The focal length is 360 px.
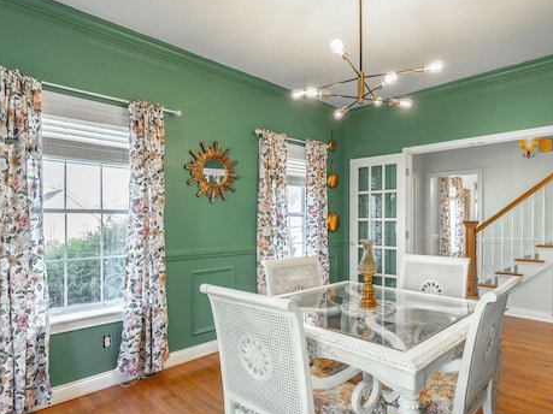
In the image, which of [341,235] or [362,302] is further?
[341,235]

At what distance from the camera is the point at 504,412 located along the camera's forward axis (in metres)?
2.17

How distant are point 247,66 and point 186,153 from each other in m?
1.02

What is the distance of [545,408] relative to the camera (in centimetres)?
219

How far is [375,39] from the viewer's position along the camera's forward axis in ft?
9.52

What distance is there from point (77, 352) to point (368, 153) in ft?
11.9

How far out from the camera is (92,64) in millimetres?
2831

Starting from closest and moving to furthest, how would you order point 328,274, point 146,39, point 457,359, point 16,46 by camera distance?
point 457,359 < point 16,46 < point 146,39 < point 328,274

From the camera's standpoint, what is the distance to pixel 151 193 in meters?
2.95

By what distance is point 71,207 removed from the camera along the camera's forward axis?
280 cm

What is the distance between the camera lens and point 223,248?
3.54 meters

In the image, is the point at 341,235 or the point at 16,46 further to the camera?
the point at 341,235

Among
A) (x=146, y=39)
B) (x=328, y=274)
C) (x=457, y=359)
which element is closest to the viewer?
(x=457, y=359)

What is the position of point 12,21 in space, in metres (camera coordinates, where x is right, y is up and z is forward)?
(-1.68, 1.19, 2.52)

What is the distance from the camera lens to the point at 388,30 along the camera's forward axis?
9.08ft

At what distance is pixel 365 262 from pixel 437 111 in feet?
8.58

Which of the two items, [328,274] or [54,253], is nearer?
[54,253]

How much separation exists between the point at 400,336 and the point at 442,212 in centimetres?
547

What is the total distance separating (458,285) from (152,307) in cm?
230

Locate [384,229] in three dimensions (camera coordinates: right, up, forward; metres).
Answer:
(1.33, -0.28, 4.33)

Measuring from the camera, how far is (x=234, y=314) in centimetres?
147

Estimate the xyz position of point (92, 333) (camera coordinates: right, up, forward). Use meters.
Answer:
(-1.35, -0.94, 2.74)

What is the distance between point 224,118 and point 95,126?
1164mm
